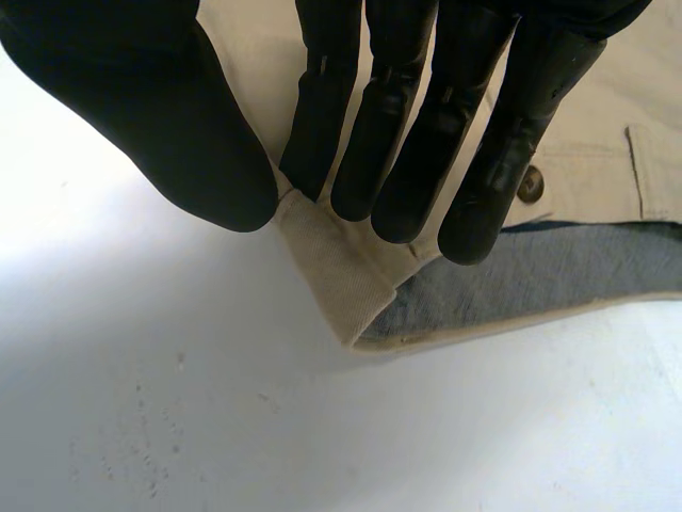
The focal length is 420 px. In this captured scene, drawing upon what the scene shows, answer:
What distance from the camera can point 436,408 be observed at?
161mm

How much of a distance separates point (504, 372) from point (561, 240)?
79 mm

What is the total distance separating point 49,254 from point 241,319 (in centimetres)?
6.4

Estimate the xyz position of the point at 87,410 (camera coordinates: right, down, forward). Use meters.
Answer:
(-0.074, 0.047, 0.124)

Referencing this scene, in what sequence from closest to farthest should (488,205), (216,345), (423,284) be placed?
(488,205)
(216,345)
(423,284)

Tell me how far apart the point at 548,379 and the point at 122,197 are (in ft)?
0.618

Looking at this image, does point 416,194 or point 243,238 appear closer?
point 416,194

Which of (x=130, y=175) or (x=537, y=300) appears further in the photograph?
(x=537, y=300)

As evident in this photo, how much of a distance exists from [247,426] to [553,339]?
0.465 ft

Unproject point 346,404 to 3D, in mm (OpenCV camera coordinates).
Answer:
(3, 54, 149)

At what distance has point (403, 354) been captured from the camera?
6.44 inches

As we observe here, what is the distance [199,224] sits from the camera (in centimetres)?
15.2

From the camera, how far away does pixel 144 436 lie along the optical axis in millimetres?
126

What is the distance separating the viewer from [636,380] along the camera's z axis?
0.203 metres

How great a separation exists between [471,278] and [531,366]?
4.6 centimetres

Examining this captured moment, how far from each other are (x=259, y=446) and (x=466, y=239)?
0.302 ft

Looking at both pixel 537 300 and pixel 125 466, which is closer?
pixel 125 466

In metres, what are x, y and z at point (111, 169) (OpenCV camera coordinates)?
(-0.080, -0.030, 0.148)

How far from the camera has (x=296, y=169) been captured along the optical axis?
14.1cm

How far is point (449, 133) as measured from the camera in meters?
0.122

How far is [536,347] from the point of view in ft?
0.616

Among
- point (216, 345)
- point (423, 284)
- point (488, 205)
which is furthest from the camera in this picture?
point (423, 284)

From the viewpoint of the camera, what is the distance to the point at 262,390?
14.1 centimetres
